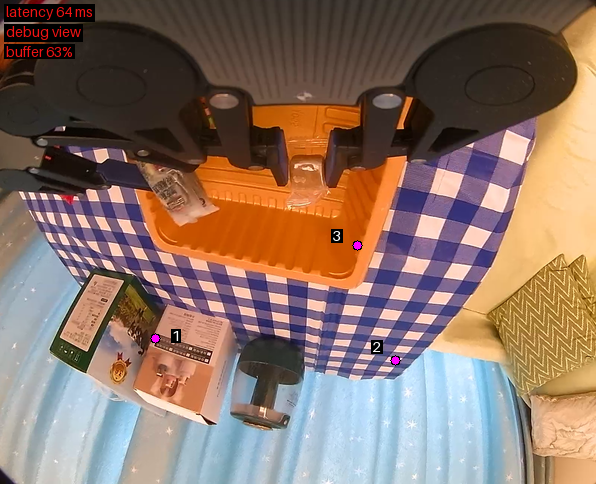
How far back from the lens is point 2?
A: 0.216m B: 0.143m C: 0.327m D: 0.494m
D
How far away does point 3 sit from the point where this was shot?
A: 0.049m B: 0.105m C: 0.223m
C
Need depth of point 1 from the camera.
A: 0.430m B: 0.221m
A
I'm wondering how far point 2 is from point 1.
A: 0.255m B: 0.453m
B
